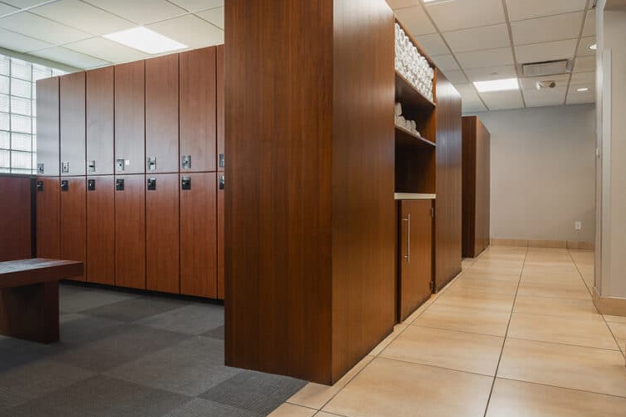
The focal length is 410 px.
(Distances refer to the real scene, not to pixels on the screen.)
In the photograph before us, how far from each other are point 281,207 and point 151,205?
8.53 feet

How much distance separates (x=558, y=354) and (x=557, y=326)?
60 centimetres

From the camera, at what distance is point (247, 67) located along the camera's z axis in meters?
2.22

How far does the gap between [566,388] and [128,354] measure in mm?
2490

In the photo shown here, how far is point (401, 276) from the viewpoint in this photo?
299 centimetres

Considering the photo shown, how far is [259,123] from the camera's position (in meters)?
2.18

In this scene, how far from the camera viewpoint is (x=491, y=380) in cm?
201

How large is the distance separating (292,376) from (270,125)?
128cm

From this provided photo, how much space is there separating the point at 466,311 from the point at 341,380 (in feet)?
5.41

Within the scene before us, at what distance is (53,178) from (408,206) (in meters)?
4.21

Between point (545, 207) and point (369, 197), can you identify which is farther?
point (545, 207)

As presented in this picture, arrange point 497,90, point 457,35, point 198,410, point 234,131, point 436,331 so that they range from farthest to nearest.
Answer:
point 497,90 → point 457,35 → point 436,331 → point 234,131 → point 198,410

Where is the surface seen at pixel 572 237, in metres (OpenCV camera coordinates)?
(5.30, 0.59, 7.85)

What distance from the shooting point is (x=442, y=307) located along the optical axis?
342 cm

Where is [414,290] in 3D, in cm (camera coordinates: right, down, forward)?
(84, 67, 328)

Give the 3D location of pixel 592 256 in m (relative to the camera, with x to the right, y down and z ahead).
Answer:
(4.83, 0.83, 6.59)

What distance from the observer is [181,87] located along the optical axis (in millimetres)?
4037

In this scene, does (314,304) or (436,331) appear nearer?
(314,304)

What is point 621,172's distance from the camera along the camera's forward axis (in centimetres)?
295

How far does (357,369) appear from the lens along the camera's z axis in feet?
7.23

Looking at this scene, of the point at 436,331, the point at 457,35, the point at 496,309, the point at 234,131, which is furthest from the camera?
the point at 457,35

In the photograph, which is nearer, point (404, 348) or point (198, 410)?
point (198, 410)

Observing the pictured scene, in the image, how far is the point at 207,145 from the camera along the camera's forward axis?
3920 mm
